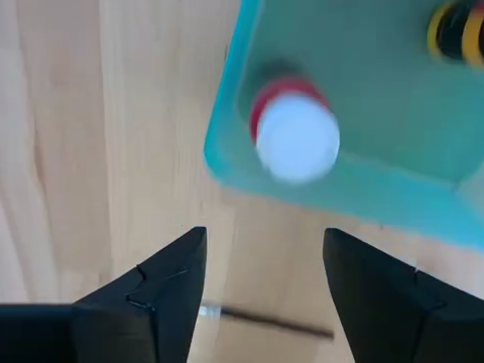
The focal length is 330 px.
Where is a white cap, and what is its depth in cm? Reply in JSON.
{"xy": [296, 131], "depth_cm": 10.5}
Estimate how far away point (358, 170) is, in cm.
21.9
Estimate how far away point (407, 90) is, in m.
0.193
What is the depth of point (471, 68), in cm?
18.6
